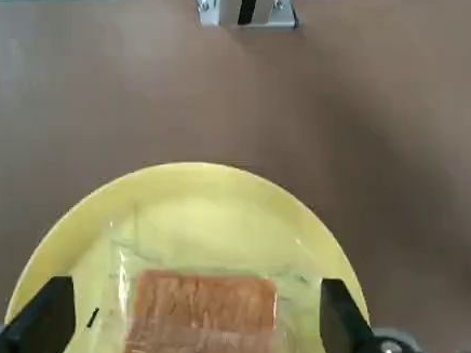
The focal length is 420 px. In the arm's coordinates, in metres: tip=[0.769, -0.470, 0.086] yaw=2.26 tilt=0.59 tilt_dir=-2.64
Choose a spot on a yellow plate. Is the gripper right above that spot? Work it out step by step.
Yellow plate: at (204, 215)
Where the gripper would land: (192, 302)
Offset right in the picture ≈ 0.006 m
Offset up in the picture ≈ 0.050 m
Picture right, in the arm's axes = (cos(yaw), sin(yaw)) = (cos(2.26), sin(2.26)) = (-0.636, 0.772)
Picture up, in the arm's axes = (-sin(yaw), cos(yaw)) = (-0.772, -0.636)
Move = offset right × picture right + offset up × picture up = 0.006 × (-0.636, 0.772) + 0.050 × (-0.772, -0.636) = (-0.042, -0.027) m
Target = tip + move = (0.769, -0.470) + (-0.042, -0.027) = (0.727, -0.497) m
Distance to move = √((-0.042)² + (-0.027)²) = 0.050 m
Lined up (within 0.02 m)? 0.050 ≥ 0.02, so no
